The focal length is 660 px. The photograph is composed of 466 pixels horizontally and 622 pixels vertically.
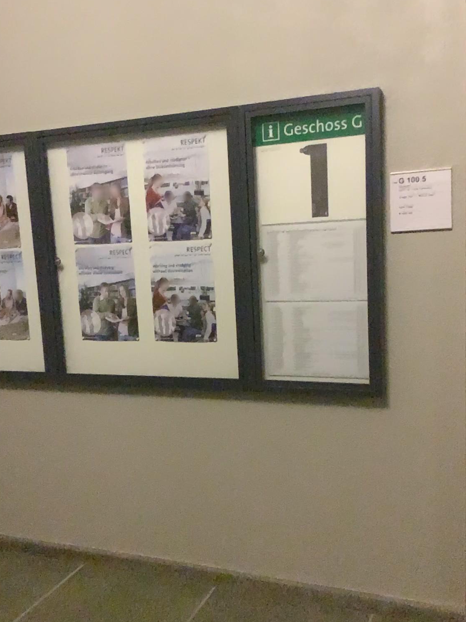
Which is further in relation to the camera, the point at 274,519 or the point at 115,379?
the point at 115,379

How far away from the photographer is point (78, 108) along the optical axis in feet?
9.43

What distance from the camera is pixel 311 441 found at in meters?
2.67

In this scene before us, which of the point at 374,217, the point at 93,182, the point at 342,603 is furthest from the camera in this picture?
the point at 93,182

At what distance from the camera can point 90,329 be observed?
298 centimetres

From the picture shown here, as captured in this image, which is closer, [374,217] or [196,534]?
[374,217]

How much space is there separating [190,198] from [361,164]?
715mm

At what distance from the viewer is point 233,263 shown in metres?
2.63

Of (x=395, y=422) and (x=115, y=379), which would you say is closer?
(x=395, y=422)

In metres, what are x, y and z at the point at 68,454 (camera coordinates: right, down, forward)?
(-0.78, 0.68, 3.14)

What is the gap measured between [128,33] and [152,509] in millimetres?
2067

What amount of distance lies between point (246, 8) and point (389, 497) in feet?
6.45

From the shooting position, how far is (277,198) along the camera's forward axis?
8.50 ft

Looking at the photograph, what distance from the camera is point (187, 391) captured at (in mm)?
2851

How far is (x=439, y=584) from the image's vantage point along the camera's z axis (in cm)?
254

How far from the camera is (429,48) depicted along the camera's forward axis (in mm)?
2316

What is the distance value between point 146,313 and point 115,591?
119 cm

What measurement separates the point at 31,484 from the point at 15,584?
492 mm

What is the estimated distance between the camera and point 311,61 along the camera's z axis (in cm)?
247

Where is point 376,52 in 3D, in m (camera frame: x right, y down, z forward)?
(0.52, -0.93, 2.38)

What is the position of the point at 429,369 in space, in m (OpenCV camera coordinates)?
(0.73, 0.22, 2.45)

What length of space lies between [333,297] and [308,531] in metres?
0.98

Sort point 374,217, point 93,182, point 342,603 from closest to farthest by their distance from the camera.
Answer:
point 374,217 → point 342,603 → point 93,182
